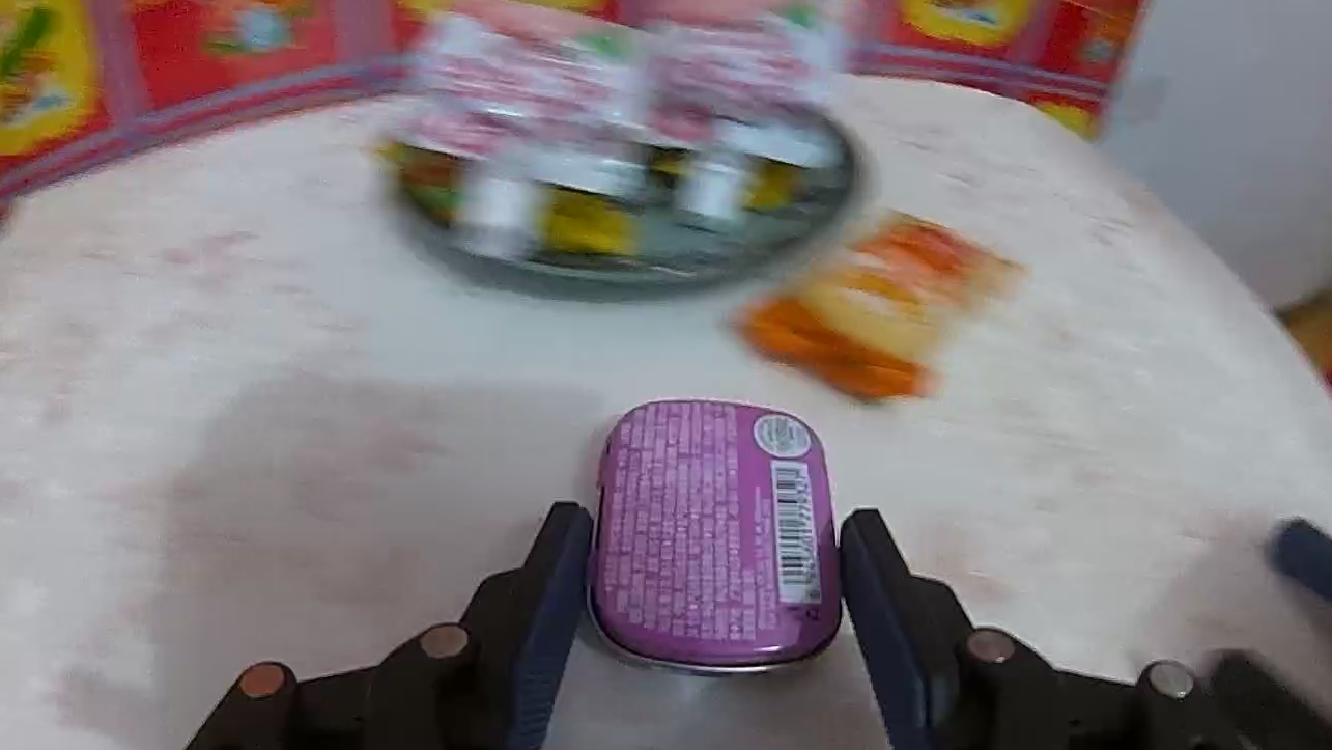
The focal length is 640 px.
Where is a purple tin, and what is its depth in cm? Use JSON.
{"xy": [716, 567], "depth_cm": 11.0}
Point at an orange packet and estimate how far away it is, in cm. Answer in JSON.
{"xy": [867, 320], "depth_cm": 16.1}
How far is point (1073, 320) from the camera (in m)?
0.21
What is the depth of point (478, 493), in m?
0.14
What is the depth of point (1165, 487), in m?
0.16
